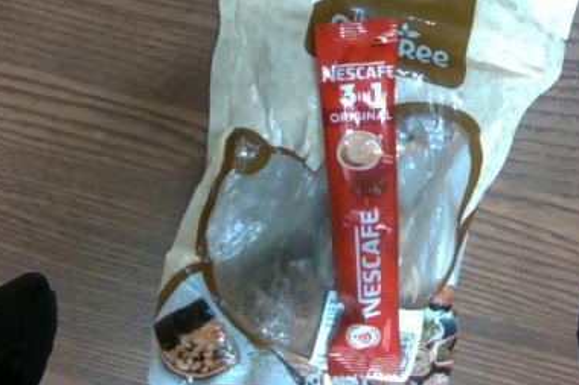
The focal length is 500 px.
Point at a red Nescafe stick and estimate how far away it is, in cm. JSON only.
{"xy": [357, 47], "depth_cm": 20.0}
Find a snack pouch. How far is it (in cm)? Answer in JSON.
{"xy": [479, 9], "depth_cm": 21.7}
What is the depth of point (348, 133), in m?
0.202
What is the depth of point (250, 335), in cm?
22.9
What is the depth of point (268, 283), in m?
0.226
